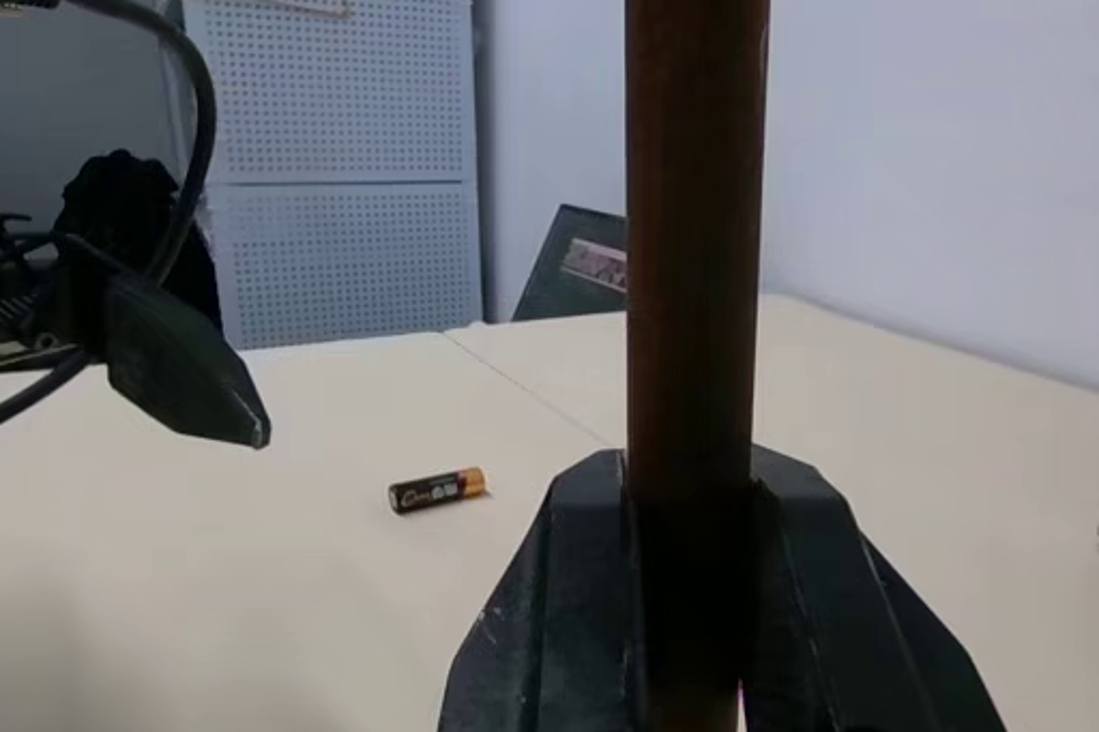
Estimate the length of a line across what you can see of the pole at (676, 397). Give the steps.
Real span ~ 1.1 cm
Edge pixels: (629, 397), (752, 397)
Apparent span = 752 - 629 = 123 px
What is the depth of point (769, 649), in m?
0.071
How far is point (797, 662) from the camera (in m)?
0.065
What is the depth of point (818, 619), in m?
0.066
